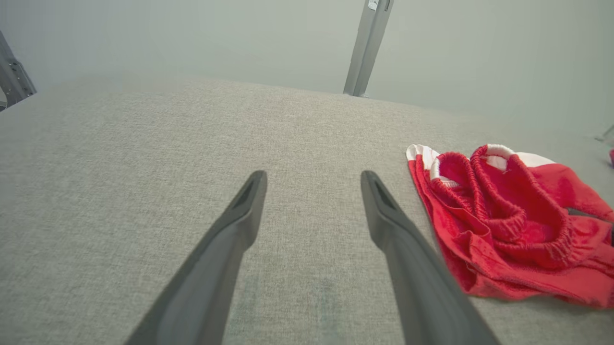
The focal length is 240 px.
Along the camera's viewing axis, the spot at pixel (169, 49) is 24.2 in out.
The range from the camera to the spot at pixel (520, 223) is 6.5 in.
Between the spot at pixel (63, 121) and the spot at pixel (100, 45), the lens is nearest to the spot at pixel (63, 121).
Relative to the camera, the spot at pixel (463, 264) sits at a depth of 6.7 in.
